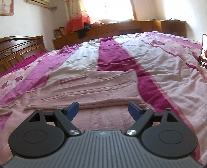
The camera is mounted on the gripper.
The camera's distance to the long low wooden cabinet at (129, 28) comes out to 206 cm.
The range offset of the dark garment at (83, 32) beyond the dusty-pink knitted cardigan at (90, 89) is 179 cm.
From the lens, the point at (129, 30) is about 209 cm away.
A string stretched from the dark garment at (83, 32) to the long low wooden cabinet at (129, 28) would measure 113 cm.
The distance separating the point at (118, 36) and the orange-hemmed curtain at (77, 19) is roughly 149 cm.
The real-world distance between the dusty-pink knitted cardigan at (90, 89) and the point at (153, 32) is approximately 142 cm.
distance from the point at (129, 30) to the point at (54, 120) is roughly 248 cm
